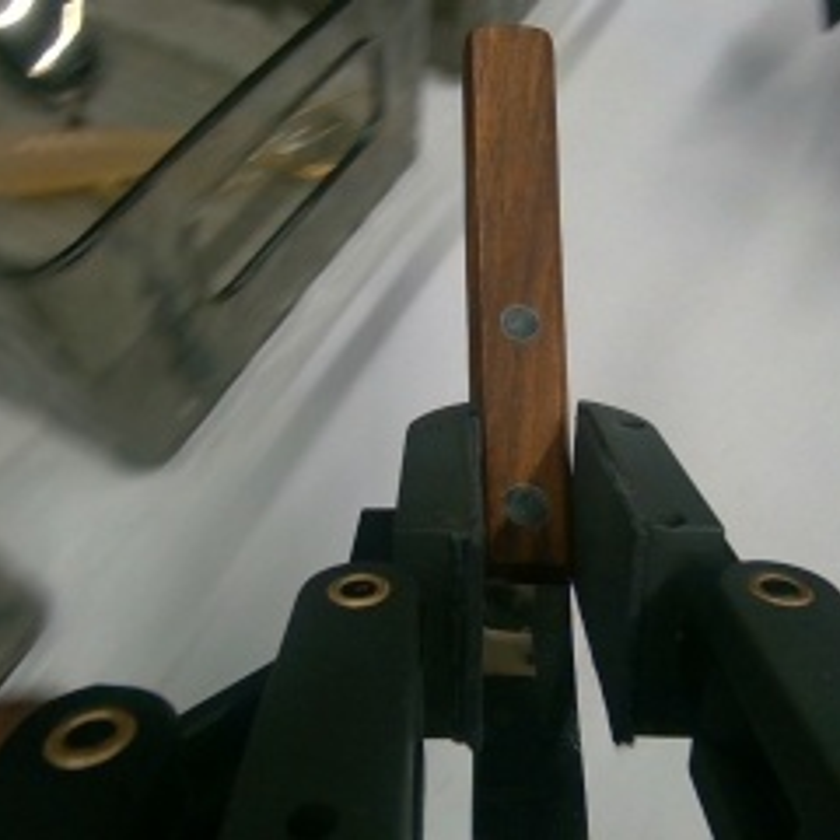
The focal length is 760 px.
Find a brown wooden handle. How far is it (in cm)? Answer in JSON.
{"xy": [512, 250], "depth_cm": 10.7}
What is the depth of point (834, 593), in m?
0.069
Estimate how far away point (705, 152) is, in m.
0.282
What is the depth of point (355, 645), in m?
0.064
